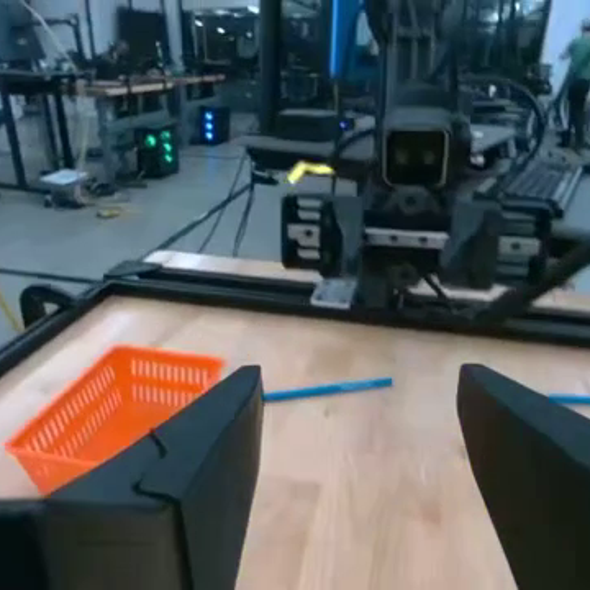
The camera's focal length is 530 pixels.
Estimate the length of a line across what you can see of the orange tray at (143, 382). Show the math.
True span ≈ 15.7 cm
Edge pixels: (26, 469), (182, 352)
Span in the image = sqrt((182 - 26)^2 + (469 - 352)^2) = 195 px
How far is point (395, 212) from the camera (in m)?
0.372
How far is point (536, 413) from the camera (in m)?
0.081
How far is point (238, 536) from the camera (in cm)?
8.5
